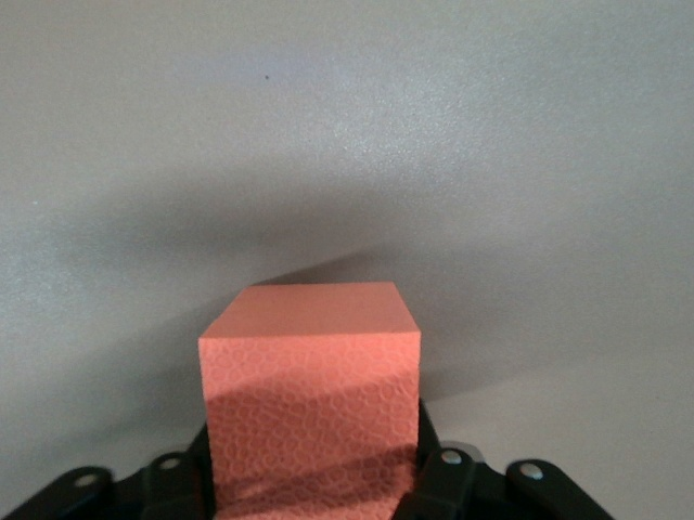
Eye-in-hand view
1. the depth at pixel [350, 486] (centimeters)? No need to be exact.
12 centimeters, roughly.
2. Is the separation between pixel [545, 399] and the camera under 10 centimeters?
No.
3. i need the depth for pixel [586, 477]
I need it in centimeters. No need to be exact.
It's about 19 centimeters away.
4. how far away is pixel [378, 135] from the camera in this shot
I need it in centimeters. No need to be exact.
16 centimeters.
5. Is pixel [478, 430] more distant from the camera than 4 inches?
Yes.
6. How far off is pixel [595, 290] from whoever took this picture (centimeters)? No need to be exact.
Roughly 18 centimeters from the viewpoint.
